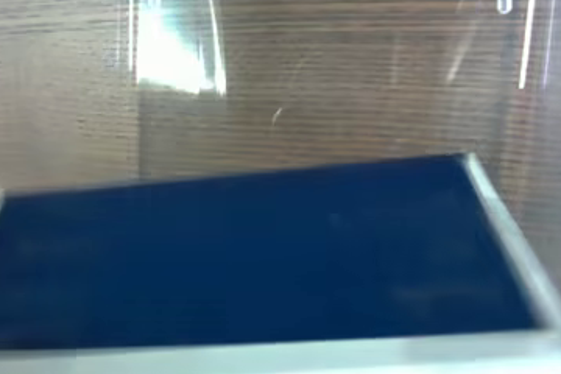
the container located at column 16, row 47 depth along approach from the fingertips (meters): 0.10
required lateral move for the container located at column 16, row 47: left
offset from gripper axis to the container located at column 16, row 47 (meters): left: 0.07 and up: 0.02
